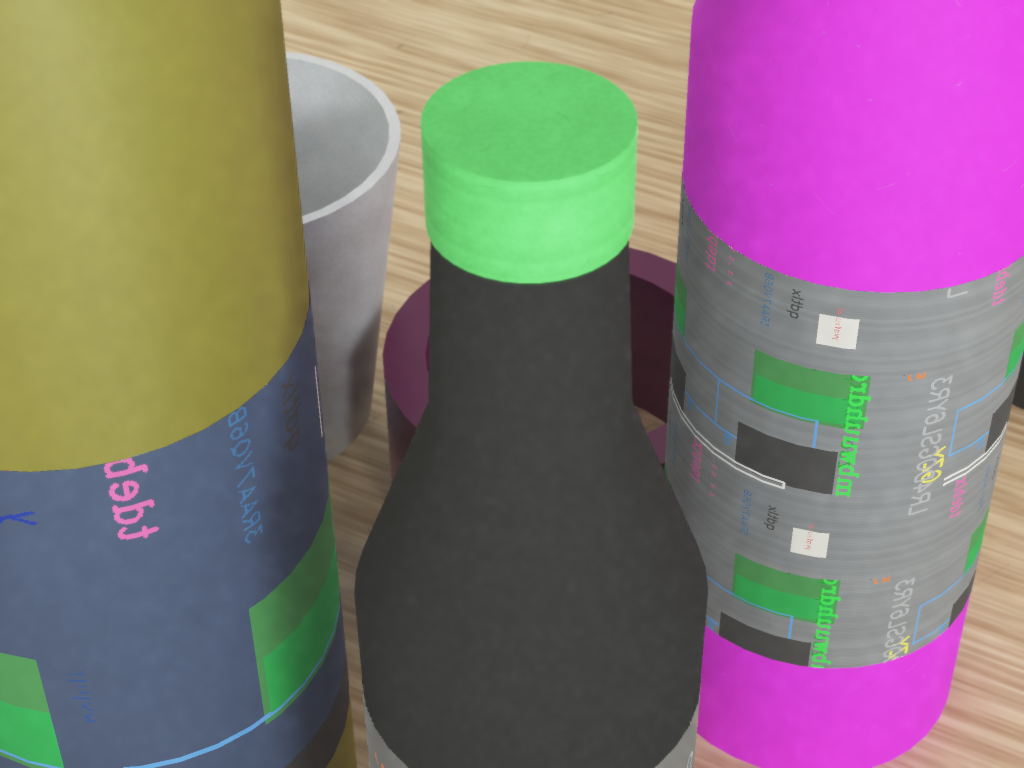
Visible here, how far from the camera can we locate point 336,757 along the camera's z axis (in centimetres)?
42.8

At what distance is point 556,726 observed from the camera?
0.307 meters

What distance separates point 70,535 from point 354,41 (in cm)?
41.9

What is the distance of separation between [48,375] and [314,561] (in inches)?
3.49

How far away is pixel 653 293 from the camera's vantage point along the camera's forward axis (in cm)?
53.9

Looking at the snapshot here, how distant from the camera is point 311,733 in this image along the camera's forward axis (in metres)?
0.409

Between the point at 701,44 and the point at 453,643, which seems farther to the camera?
the point at 701,44

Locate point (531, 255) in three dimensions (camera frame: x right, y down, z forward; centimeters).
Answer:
(0.3, -1.8, 26.3)

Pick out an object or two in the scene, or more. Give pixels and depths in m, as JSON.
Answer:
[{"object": "bottle", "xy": [530, 461], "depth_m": 0.287}]

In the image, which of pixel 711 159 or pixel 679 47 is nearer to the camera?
pixel 711 159

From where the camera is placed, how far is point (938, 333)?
37.8cm

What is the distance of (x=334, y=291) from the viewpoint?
50.5 cm

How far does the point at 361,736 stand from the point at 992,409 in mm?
177

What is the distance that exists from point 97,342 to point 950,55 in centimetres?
15.7

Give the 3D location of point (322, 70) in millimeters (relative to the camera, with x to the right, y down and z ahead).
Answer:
(-53, -87, 537)

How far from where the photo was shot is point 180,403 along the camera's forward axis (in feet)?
1.077

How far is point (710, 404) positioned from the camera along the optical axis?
0.411 meters
